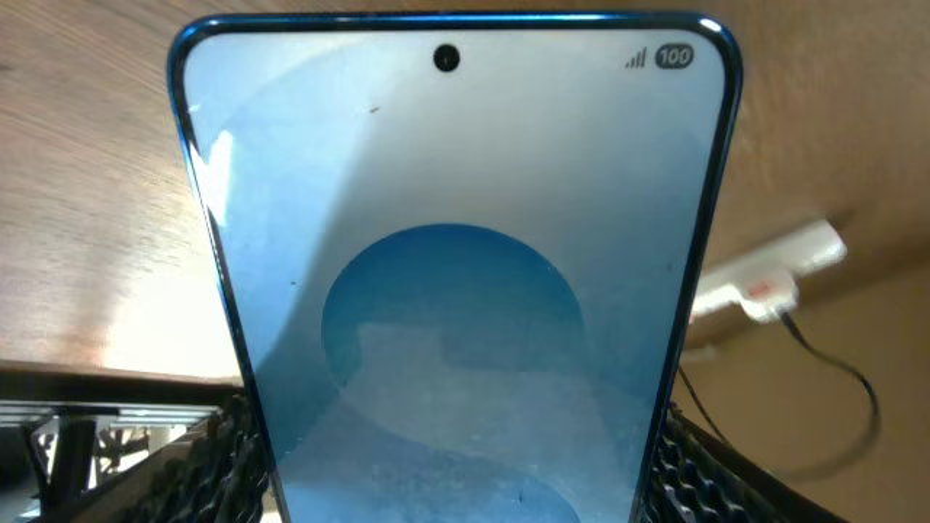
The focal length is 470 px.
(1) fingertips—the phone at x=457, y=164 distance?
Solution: 2 in in a straight line.
